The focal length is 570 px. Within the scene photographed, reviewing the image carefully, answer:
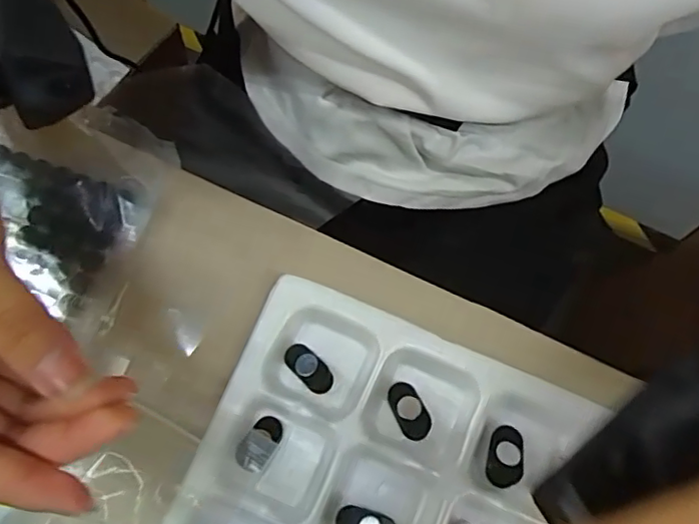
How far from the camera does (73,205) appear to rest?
0.266m

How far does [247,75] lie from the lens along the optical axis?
1.226 ft

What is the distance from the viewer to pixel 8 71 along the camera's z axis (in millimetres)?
178

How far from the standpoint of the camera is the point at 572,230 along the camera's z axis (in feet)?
1.411

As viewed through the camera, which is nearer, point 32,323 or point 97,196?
point 32,323

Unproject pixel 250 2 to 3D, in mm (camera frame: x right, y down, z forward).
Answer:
(-47, -123, 267)

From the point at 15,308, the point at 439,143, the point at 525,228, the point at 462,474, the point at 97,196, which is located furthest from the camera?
the point at 525,228

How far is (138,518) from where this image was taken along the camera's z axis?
22.6 cm

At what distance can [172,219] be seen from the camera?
0.884 feet

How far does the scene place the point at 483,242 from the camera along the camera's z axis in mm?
432

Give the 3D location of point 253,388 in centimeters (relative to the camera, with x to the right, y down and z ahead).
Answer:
(-4.1, 5.3, 24.0)

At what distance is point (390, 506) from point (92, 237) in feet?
0.580

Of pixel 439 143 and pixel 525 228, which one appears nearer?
pixel 439 143

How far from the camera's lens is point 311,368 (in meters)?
0.240

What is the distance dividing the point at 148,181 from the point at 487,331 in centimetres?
17.5

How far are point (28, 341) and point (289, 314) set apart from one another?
11.5 cm

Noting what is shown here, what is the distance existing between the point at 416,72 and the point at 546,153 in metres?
0.127

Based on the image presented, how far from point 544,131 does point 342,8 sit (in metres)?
0.175

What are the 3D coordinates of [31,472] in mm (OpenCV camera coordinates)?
(-88, 58, 153)

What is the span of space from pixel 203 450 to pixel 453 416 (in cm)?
10.4

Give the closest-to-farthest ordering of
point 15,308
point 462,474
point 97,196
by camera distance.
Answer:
point 15,308 < point 462,474 < point 97,196

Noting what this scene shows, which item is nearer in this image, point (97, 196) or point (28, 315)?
point (28, 315)

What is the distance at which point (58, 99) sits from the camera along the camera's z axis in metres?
0.194
